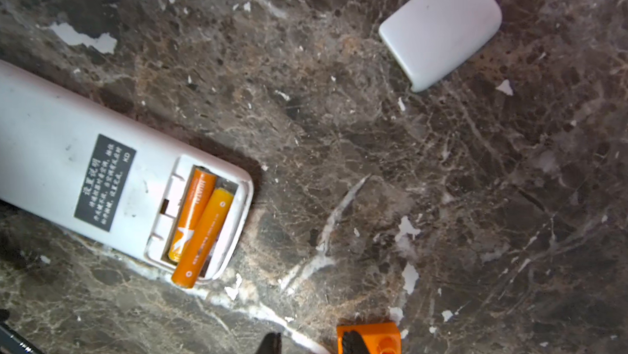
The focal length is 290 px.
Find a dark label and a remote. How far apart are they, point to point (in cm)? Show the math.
Dark label: pixel (104, 183), depth ≈ 12.7 cm
Remote: pixel (34, 147), depth ≈ 12.4 cm
Gap across the image ≈ 3.3 cm
Depth gap = 12.7 − 12.4 = 0.3 cm
Straight-line distance = √(gap across the image² + depth gap²) = √(3.3² + 0.3²) = 3.3 cm
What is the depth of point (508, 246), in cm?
15.0
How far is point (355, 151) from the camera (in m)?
0.144
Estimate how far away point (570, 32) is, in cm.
13.8
